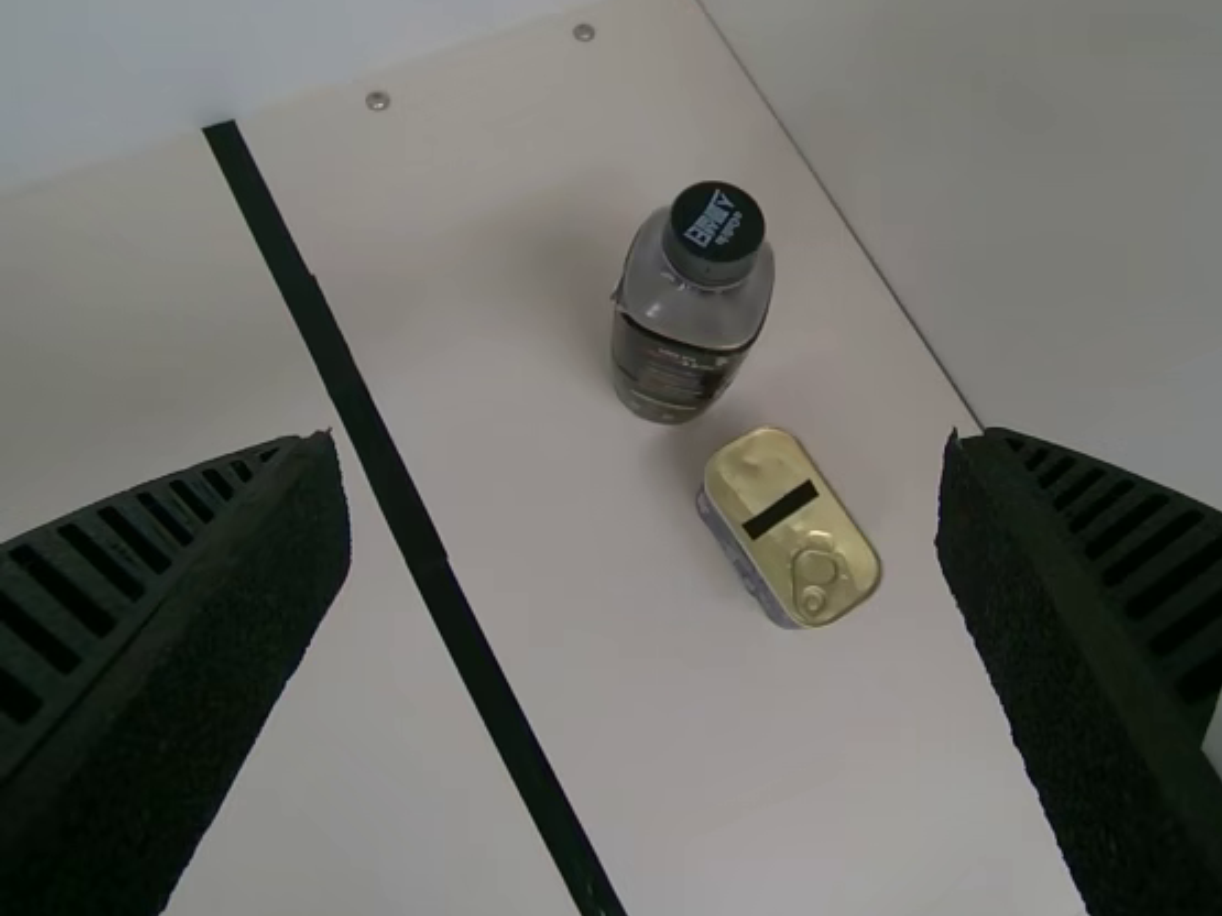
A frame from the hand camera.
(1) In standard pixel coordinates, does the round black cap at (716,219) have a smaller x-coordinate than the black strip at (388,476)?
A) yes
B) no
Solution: B
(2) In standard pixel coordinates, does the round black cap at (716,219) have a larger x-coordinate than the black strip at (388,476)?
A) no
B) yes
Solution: B
